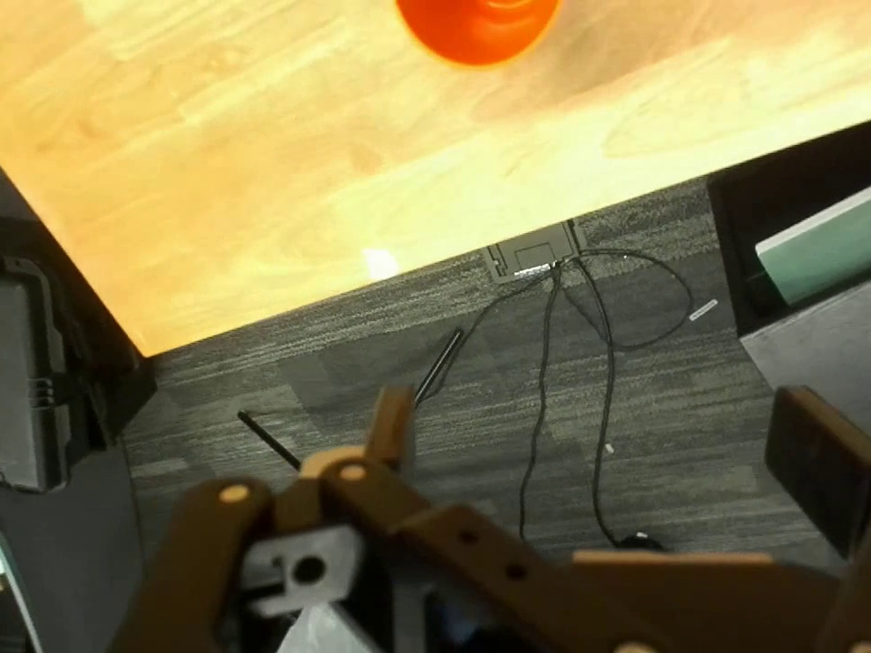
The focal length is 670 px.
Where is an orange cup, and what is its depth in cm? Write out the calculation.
Location: (480, 28)
Opposite edges: (411, 33), (543, 33)
Span in pixels = 543 - 411 = 132 px
True span ≈ 6.1 cm
Distance from the camera = focal length · true span / span in pixels = 670 · 6.1 / 132 = 31.0 cm
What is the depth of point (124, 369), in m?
1.43
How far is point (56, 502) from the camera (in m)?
1.53
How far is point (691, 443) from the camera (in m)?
1.39
